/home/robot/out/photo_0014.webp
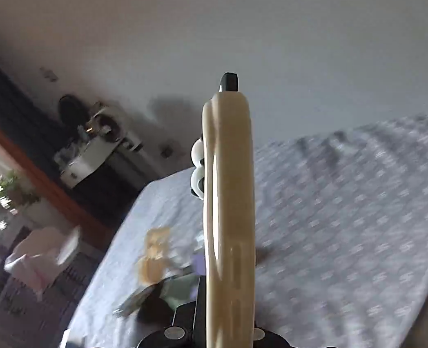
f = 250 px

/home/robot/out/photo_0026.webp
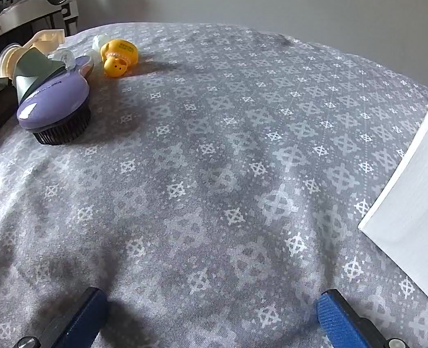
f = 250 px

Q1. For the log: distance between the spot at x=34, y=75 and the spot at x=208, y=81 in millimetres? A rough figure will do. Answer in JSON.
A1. {"result_mm": 172}

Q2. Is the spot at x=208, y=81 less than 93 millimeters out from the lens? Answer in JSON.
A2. {"result": false}

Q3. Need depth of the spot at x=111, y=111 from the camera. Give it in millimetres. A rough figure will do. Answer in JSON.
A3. {"result_mm": 186}

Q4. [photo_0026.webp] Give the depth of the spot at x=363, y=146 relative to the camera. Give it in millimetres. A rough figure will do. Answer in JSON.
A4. {"result_mm": 163}

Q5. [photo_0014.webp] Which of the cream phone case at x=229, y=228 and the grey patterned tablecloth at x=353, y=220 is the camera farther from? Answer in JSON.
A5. {"result": "grey patterned tablecloth"}

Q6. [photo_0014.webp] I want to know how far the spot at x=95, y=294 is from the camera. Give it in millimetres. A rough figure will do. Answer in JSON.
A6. {"result_mm": 533}

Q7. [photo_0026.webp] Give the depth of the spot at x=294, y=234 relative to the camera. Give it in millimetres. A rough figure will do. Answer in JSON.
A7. {"result_mm": 114}

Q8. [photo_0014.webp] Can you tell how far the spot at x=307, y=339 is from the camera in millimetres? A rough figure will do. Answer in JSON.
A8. {"result_mm": 208}

